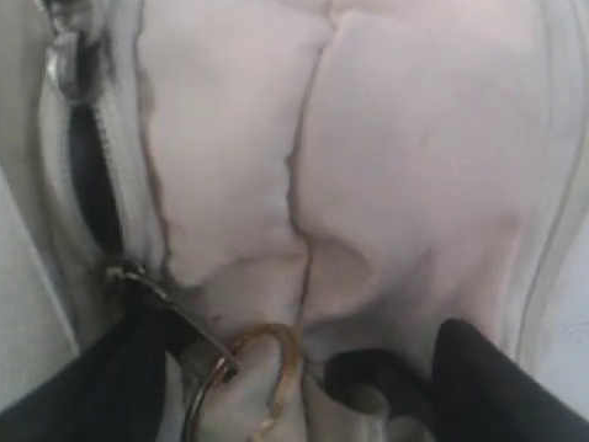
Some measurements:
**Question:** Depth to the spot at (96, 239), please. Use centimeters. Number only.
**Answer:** 11.1

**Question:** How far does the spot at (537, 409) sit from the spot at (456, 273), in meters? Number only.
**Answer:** 0.044

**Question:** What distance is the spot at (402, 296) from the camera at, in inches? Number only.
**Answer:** 5.0

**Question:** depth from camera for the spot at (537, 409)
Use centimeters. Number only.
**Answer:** 8.6

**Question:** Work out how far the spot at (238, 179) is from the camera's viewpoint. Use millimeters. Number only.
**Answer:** 111

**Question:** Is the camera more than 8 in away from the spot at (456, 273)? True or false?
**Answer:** false

